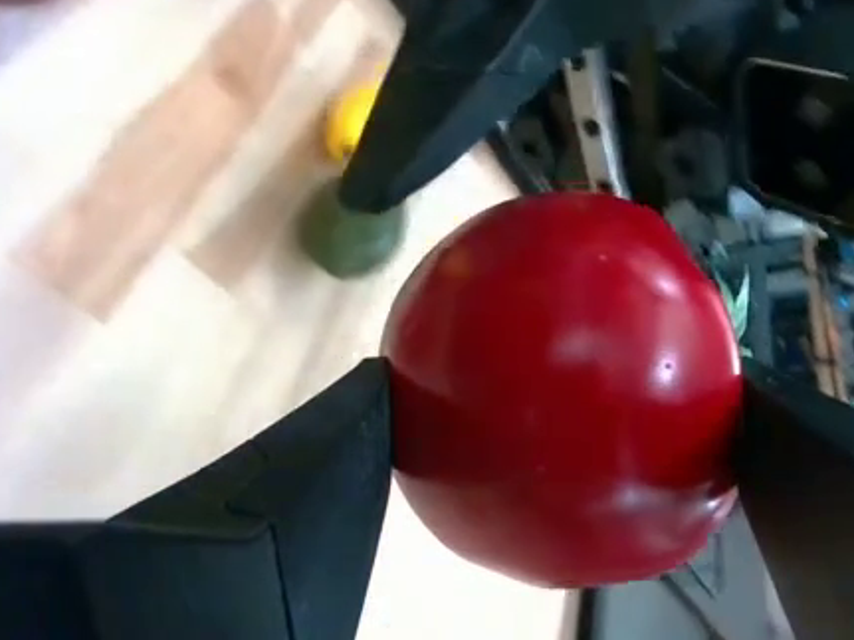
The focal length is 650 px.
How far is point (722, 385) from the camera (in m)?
0.094
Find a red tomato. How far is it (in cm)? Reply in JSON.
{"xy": [559, 347], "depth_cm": 9.0}
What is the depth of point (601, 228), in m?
0.099
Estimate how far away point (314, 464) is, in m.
0.070
